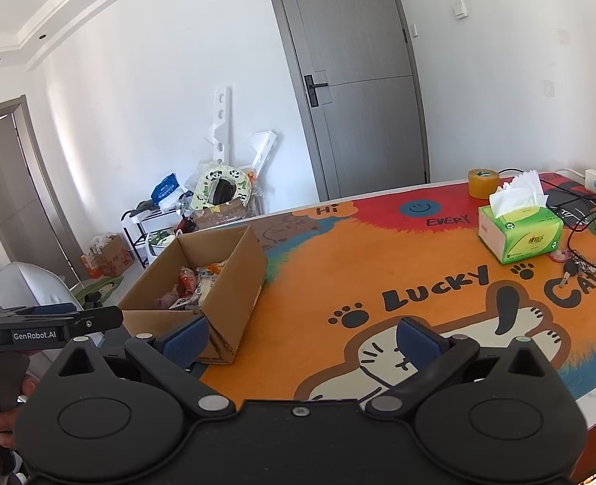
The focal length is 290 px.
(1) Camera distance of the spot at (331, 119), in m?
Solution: about 1.875 metres
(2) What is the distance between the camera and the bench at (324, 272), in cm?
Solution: about 47.8 centimetres
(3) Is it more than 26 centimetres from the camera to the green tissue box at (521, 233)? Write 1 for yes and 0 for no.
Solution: 1
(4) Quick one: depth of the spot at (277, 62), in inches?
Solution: about 66.9 inches
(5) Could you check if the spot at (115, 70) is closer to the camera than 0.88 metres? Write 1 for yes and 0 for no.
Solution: 0
